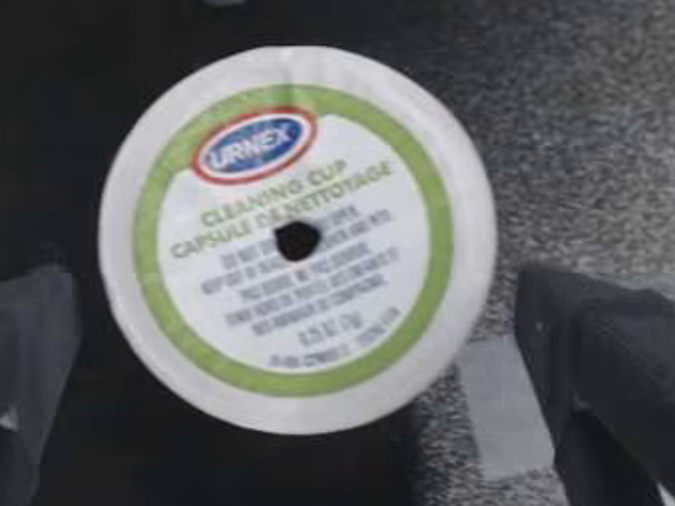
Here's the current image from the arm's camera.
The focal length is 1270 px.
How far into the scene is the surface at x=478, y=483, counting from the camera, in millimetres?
The camera is 190 mm from the surface at x=478, y=483.
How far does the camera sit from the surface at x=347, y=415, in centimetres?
15.9 cm.
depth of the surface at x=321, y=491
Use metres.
I'd estimate 0.189 m.
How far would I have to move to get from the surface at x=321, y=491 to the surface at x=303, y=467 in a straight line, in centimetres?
~0.4 cm
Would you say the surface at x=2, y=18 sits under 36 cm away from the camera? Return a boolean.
true
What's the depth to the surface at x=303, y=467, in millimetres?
Depth: 190 mm.
